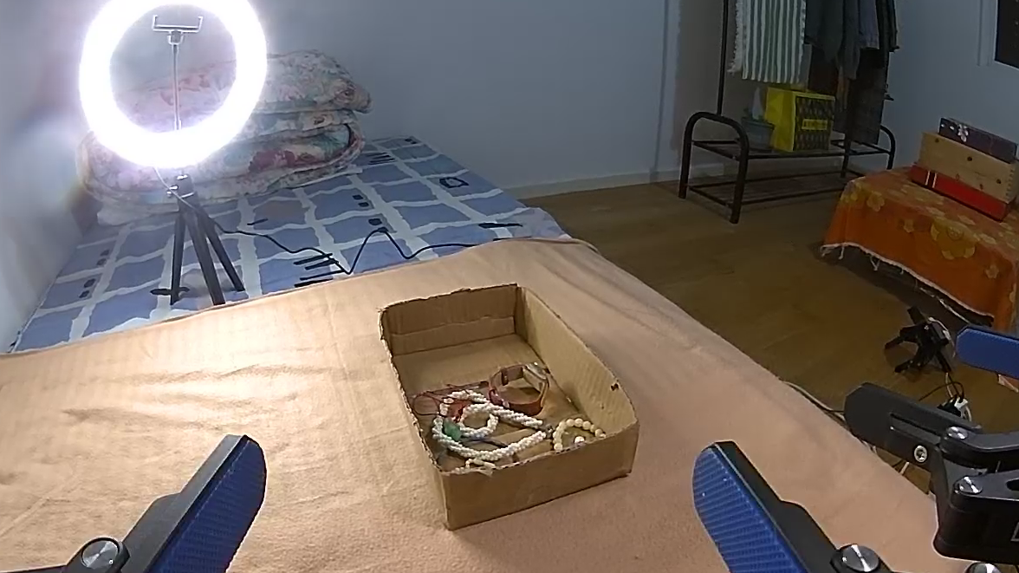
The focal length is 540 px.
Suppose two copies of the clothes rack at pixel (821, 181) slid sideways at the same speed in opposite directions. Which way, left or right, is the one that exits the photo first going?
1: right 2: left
1
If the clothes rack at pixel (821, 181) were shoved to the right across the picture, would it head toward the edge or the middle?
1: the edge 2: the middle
1
